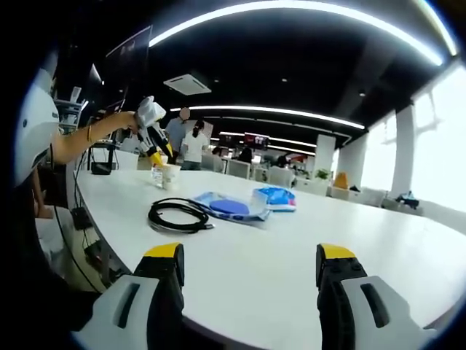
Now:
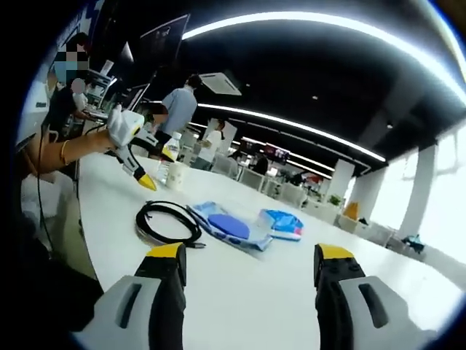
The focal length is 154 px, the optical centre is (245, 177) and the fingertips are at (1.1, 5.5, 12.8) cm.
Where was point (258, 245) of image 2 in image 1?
[259, 216]
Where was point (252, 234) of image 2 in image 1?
[251, 210]
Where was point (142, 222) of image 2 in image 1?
[155, 217]
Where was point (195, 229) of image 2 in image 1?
[202, 215]
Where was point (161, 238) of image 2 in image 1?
[174, 226]
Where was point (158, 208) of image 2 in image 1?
[164, 206]
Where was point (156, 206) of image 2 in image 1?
[163, 204]
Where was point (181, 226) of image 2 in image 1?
[189, 215]
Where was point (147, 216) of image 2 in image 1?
[157, 213]
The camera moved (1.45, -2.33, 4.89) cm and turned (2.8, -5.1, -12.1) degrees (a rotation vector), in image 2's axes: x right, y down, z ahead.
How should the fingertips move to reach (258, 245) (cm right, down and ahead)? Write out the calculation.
Same point in image 1: (259, 216)
Lens distortion: too large to triangulate
Depth ~ 29.7 cm
Right of the camera ~ 2.7 cm
Down from the camera ~ 14.0 cm
From the fingertips = (right, down, depth) - fingertips = (2.7, 14.0, 29.7) - (1.1, 5.5, 12.8) = (1.6, 8.5, 16.9) cm
Between the fingers? no
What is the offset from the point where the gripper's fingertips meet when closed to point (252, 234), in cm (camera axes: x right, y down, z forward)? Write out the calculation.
Same point in image 1: (251, 210)
Lens distortion: too large to triangulate
Depth ~ 35.1 cm
Right of the camera ~ 1.6 cm
Down from the camera ~ 13.6 cm
From the fingertips = (right, down, depth) - fingertips = (1.6, 13.6, 35.1) - (1.1, 5.5, 12.8) = (0.5, 8.1, 22.3) cm
Between the fingers? no
